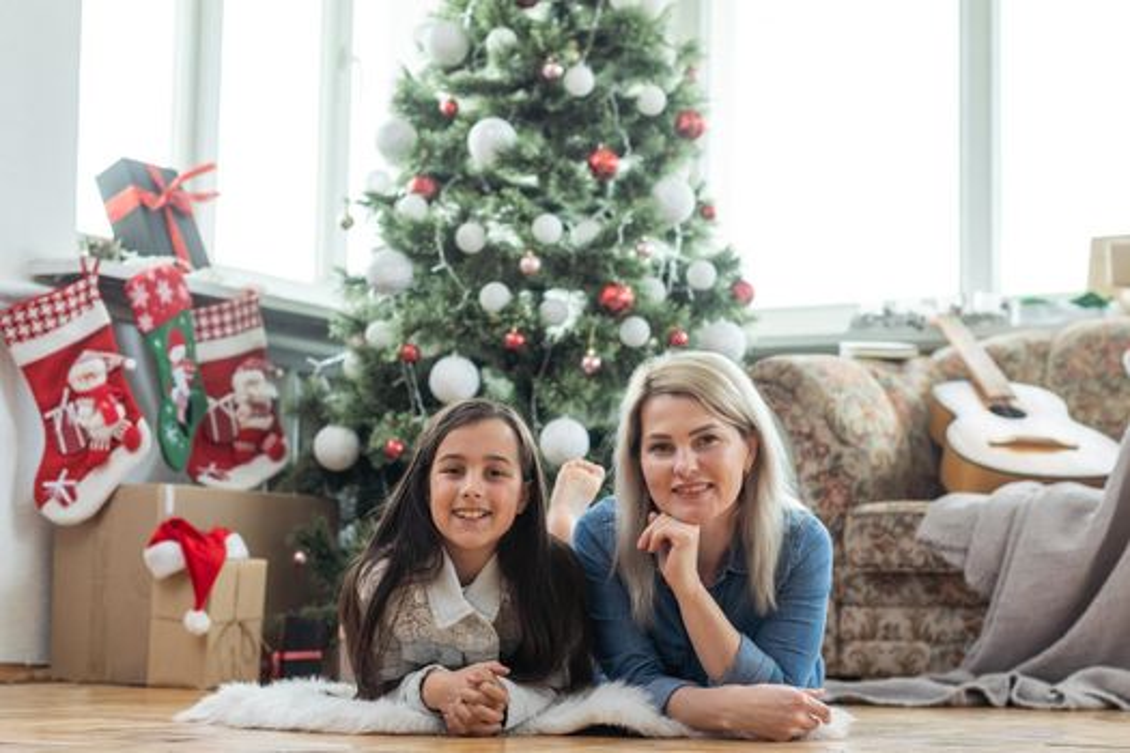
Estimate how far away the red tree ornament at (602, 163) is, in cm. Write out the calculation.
Edge pixels: (604, 146), (604, 179)
Physical span ≈ 7.4 cm
Apparent span = 179 - 146 = 33 px
Focal length ≈ 1610 px
Depth = focal length × physical span / apparent span = 1610 × 7.4 / 33 = 361.0 cm
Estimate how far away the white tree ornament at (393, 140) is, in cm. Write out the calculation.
Edge pixels: (395, 117), (395, 163)
Physical span ≈ 10.6 cm
Apparent span = 163 - 117 = 46 px
Depth = focal length × physical span / apparent span = 1610 × 10.6 / 46 = 371.0 cm
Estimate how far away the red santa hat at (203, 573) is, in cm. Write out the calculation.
Edge pixels: (238, 533), (186, 630)
Physical span ≈ 21.5 cm
Apparent span = √((238 - 186)² + (630 - 533)²) = 110 px
Depth = focal length × physical span / apparent span = 1610 × 21.5 / 110 = 314.7 cm
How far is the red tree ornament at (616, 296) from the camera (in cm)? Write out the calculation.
Edge pixels: (598, 297), (635, 297)
Physical span ≈ 8.0 cm
Apparent span = 635 - 598 = 37 px
Depth = focal length × physical span / apparent span = 1610 × 8.0 / 37 = 348.1 cm
